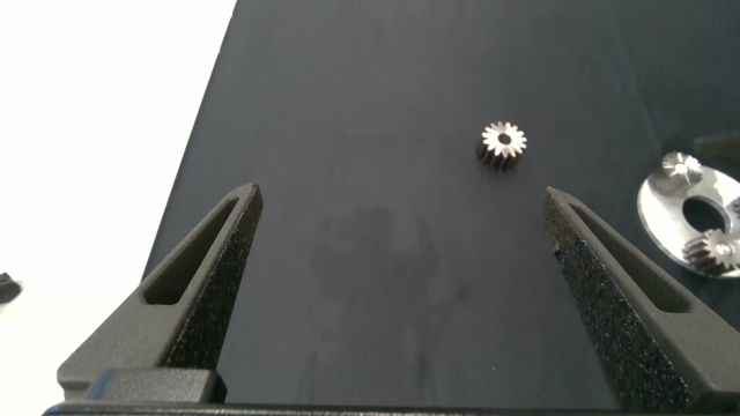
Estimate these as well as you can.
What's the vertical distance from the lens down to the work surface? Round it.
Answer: Roughly 0.37 metres.
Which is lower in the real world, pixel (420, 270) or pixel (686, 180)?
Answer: Pixel (420, 270).
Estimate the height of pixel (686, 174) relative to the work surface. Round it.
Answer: Roughly 0.04 metres.
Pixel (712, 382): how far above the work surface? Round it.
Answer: Roughly 0.30 metres.
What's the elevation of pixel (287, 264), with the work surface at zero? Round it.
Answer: Roughly 0.00 metres.
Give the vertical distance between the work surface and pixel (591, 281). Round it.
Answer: Roughly 0.28 metres.
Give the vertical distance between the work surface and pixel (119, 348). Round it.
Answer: Roughly 0.30 metres.
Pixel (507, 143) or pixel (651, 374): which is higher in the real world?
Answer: Pixel (651, 374).
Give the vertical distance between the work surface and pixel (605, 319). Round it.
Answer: Roughly 0.28 metres.
